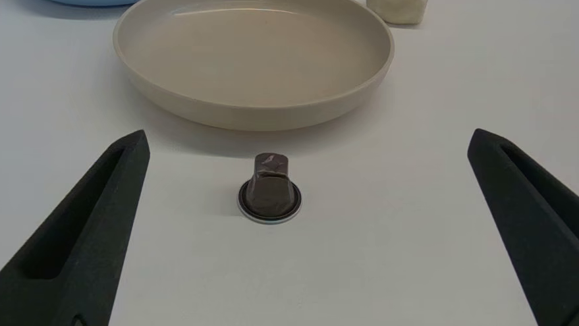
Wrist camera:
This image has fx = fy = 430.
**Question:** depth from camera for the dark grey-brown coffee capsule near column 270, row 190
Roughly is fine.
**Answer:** Around 22 centimetres.

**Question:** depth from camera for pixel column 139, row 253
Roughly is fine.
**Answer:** Around 21 centimetres.

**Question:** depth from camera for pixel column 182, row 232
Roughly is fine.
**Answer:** Around 22 centimetres.

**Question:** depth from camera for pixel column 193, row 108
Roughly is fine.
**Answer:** Around 26 centimetres.

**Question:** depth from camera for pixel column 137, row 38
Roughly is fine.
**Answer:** Around 34 centimetres.

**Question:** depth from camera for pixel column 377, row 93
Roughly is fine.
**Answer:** Around 33 centimetres.

